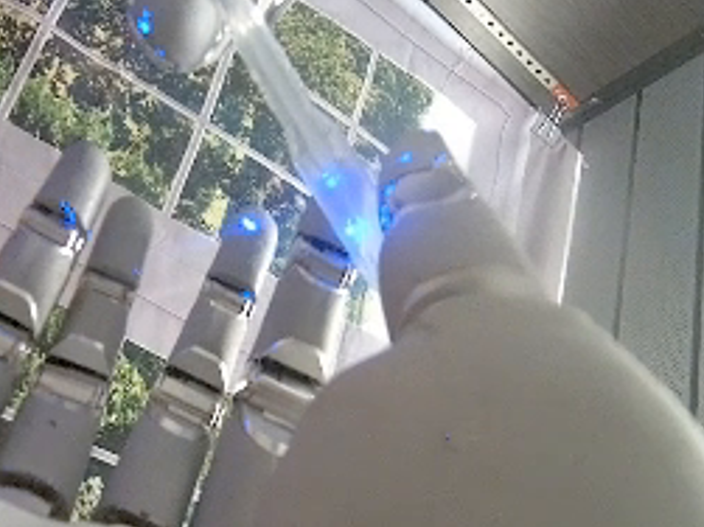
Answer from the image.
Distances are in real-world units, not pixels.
Calculate the distance from pixel [357, 7] to pixel [702, 292].
Answer: 45.8 inches
How far off is pixel [127, 178] from pixel [127, 32]?
Answer: 7.2 inches
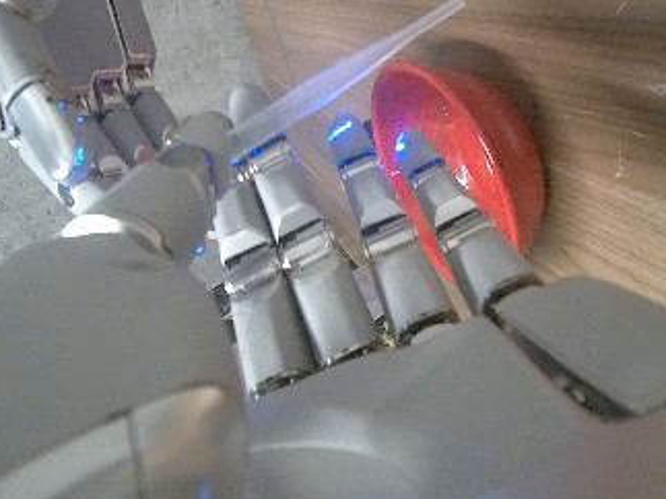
Calculate the distance from pixel [580, 40] to pixel [629, 23].
Answer: 1.1 inches
How far off is pixel [417, 3] from pixel [526, 256]?
Answer: 7.5 inches
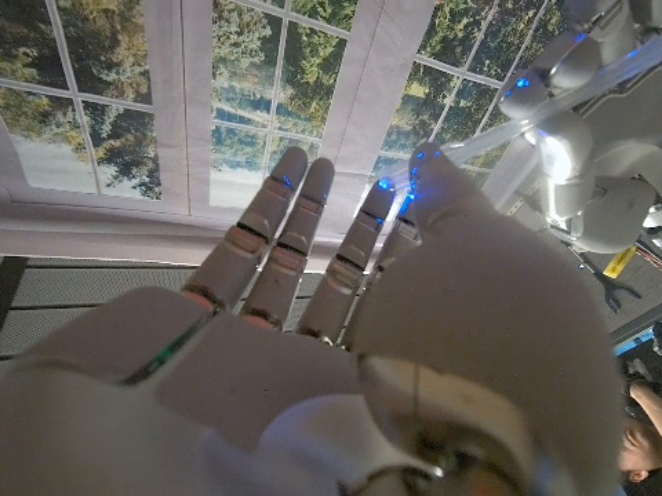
Calculate the distance from pixel [400, 156] to pixel [402, 115].
Answer: 3.9 inches
How far off is pixel [95, 237] from pixel [4, 331]?
Answer: 33.5 inches
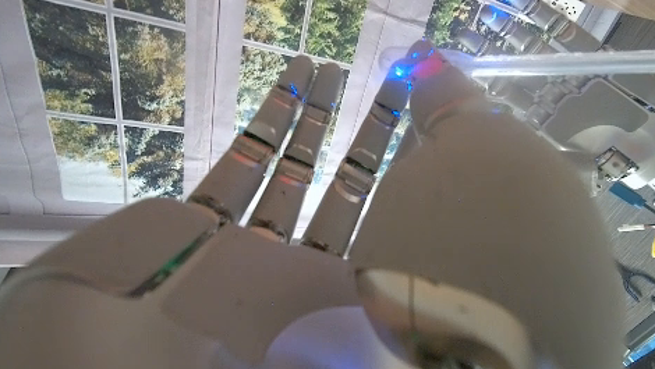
Calculate the distance from pixel [248, 18] to pixel [615, 107].
Answer: 22.3 inches
How far off is pixel [169, 7] from pixel [186, 89]?
Answer: 5.5 inches
